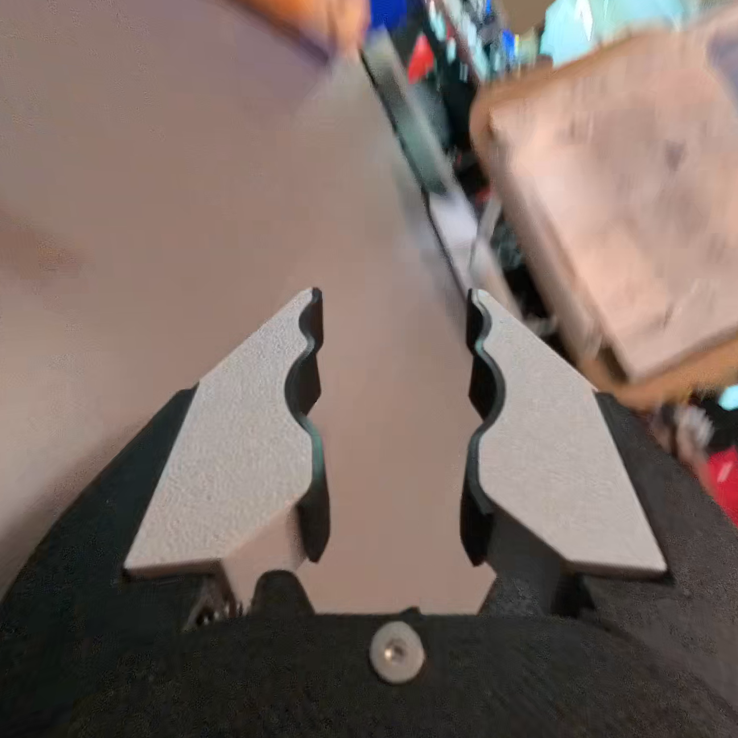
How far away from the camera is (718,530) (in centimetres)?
6.6

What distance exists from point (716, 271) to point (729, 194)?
7.4cm

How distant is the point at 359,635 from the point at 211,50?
34.7 cm

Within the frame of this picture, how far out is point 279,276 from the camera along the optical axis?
256mm

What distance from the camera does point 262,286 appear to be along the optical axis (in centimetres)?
24.1

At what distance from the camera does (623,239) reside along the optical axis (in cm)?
39.9

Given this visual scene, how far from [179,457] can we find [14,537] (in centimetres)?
8.4

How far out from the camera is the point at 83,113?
19.5 centimetres

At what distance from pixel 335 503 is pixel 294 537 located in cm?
15.4

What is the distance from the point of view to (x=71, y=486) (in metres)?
0.14

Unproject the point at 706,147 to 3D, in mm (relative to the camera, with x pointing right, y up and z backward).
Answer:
(318, 209, -396)

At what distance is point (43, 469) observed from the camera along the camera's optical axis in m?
0.14

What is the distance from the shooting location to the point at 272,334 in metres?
0.11

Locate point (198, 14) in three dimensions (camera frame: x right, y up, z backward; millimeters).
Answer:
(-112, 235, -291)

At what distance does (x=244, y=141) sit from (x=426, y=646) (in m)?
0.29

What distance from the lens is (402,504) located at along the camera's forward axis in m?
0.26

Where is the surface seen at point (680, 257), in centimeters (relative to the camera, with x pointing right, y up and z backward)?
(28.6, 10.3, -39.5)

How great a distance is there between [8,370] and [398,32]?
9.768 ft
